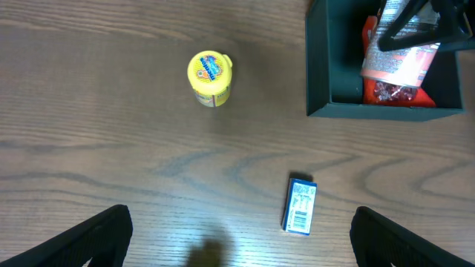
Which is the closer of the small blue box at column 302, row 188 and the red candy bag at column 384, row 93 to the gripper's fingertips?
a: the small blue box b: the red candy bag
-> a: the small blue box
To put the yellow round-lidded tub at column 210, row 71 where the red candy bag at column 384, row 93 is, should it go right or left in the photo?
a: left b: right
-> b: right
